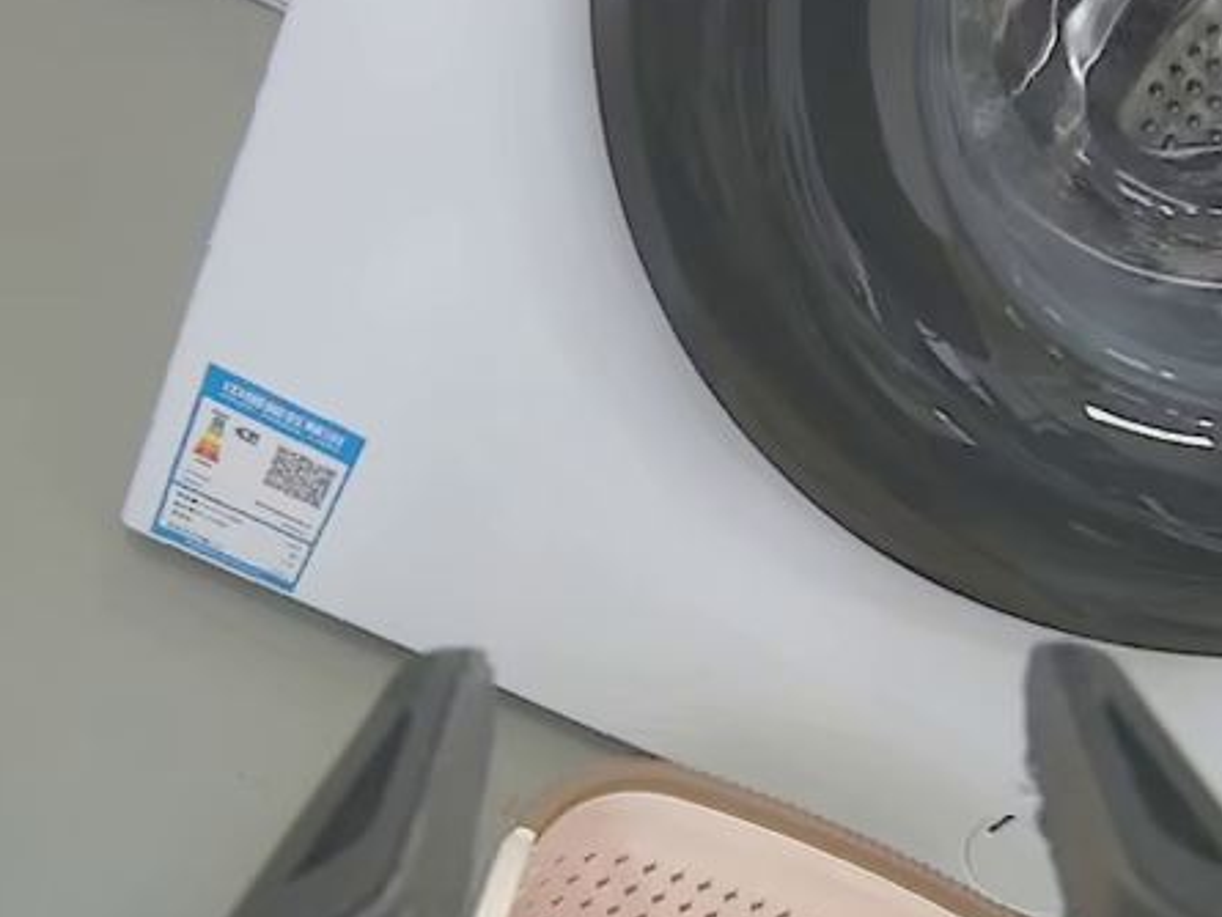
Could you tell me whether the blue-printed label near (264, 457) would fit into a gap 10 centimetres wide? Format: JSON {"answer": true}
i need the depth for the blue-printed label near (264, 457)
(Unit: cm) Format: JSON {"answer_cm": 57.2}
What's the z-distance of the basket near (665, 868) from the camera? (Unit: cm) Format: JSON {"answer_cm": 54.2}
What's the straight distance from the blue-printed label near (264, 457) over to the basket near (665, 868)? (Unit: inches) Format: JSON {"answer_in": 9.5}
